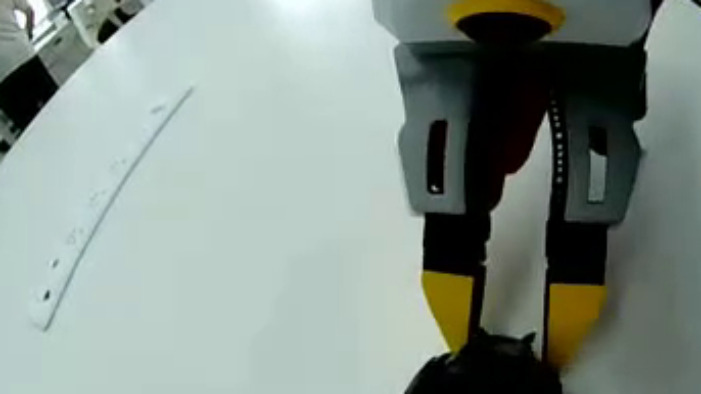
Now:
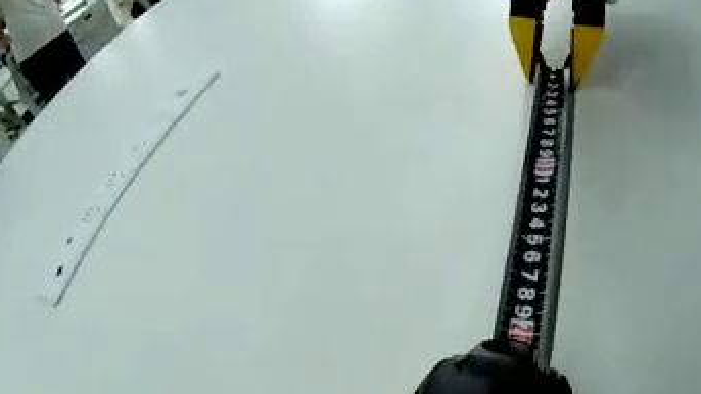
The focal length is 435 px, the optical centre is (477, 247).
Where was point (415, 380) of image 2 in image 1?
[404, 383]
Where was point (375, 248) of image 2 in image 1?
[356, 254]
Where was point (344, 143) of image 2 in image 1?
[319, 153]
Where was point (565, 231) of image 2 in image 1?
moved
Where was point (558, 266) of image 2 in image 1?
moved
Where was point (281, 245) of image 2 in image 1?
[263, 258]
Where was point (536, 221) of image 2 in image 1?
moved
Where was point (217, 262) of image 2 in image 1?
[202, 278]
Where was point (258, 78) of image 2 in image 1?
[231, 92]
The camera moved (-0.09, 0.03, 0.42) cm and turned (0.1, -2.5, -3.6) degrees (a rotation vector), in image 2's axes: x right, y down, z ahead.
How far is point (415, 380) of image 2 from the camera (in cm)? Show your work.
Match in image 1: (404, 383)
Lens distortion: small
With the camera's turn undone = (404, 383) rotated by (-0.1, 2.5, 3.6) degrees = (415, 379)
Disparity in y = 379 - 380 = -1 px, too small to triangulate
Depth by eye ≈ 18.2 cm
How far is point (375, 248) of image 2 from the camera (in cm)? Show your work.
Match in image 1: (356, 254)
Lens distortion: small
With the camera's turn undone = (356, 254) rotated by (-0.1, 2.5, 3.6) degrees = (376, 248)
Disparity in x = 376 - 375 = 1 px, too small to triangulate
Depth by eye ≈ 22.6 cm
